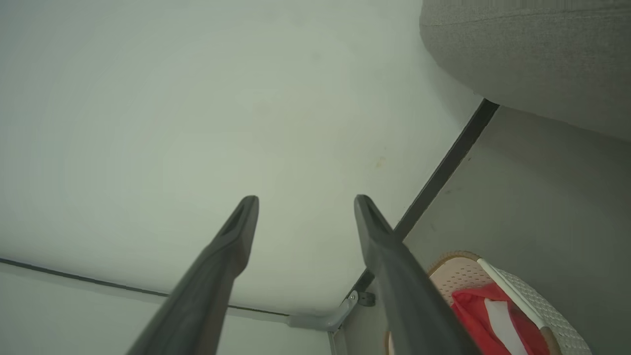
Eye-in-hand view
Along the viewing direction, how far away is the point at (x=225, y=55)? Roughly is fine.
18 inches.
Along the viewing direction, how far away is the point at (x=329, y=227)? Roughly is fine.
28 inches.
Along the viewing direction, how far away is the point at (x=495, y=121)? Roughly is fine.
22 inches.
